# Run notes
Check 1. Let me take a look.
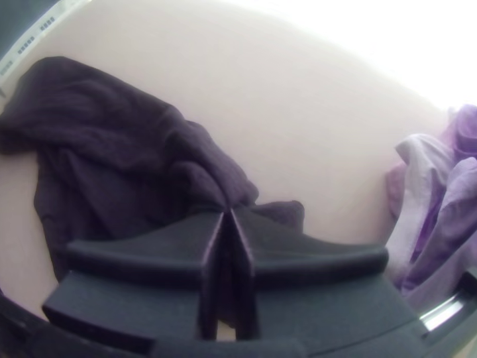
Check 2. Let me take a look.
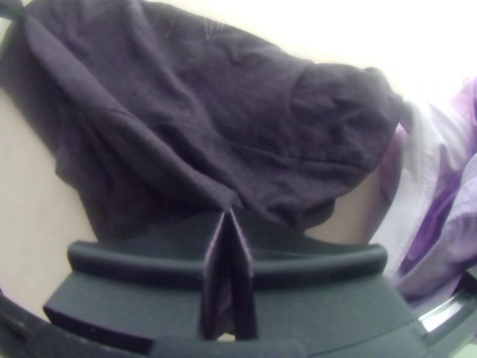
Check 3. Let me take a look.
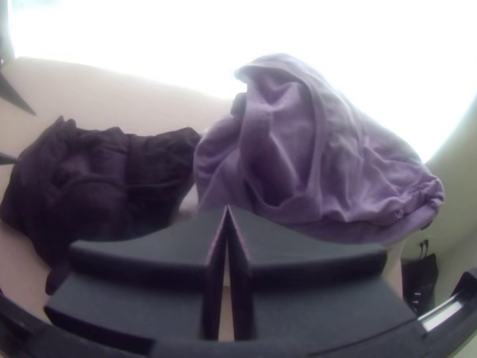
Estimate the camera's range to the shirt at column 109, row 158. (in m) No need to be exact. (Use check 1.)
approximately 0.22 metres

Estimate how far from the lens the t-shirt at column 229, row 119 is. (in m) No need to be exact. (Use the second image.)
approximately 0.15 metres

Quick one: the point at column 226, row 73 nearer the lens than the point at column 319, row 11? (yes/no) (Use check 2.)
yes

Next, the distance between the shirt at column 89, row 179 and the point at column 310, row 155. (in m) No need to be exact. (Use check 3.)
approximately 0.24 metres

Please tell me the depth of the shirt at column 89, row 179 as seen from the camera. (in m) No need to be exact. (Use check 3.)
approximately 0.22 metres

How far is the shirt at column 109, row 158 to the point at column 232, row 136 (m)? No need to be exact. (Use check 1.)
approximately 0.14 metres

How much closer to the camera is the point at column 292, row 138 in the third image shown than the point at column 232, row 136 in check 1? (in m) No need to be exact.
0.06 metres

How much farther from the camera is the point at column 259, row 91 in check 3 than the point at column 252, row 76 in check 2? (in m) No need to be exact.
0.04 metres

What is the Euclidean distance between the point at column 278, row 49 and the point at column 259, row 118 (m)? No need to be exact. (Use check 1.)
approximately 0.13 metres

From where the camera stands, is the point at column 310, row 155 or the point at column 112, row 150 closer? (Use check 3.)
the point at column 310, row 155

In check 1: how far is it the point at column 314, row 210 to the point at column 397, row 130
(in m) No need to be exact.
approximately 0.16 metres

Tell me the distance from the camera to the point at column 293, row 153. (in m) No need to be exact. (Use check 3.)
approximately 0.18 metres

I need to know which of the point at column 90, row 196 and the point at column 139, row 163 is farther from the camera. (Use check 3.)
the point at column 139, row 163

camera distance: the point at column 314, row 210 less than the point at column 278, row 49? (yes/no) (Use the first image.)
yes

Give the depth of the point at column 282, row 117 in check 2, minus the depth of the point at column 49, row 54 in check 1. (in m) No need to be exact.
-0.20 metres

